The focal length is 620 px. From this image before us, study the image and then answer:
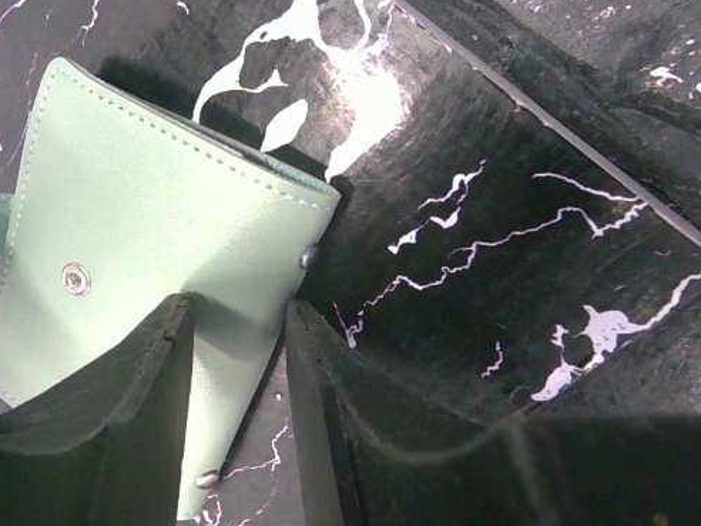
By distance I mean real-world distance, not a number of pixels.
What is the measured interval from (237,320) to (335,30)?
0.226 ft

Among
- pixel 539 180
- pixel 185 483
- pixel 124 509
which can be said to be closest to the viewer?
pixel 124 509

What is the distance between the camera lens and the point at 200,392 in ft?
0.504

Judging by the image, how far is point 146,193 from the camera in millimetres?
138

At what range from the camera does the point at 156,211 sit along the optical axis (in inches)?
5.48

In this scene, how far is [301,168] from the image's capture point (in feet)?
0.461

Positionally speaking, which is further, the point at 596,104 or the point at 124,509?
the point at 596,104

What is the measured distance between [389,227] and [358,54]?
0.038m

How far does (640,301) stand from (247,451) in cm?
10.4

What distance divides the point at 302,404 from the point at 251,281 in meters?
0.041

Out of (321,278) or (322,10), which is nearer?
(322,10)

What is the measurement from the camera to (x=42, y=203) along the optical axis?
147mm

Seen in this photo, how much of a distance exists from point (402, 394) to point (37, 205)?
0.360ft

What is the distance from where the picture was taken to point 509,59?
0.435ft

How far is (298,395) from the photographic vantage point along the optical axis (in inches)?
4.53

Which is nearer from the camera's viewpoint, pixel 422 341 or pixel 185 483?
pixel 422 341

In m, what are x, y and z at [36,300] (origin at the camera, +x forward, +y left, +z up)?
(0.158, 0.086, -0.010)

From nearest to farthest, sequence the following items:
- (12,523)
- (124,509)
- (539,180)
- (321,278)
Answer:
(12,523) → (124,509) → (539,180) → (321,278)

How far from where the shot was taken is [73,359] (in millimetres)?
161

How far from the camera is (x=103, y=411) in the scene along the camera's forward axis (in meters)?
0.077

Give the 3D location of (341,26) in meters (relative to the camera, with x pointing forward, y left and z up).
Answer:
(0.128, 0.002, 0.049)

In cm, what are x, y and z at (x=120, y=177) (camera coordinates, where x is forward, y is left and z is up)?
(13.9, 5.4, 2.0)

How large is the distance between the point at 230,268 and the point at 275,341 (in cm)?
2.5
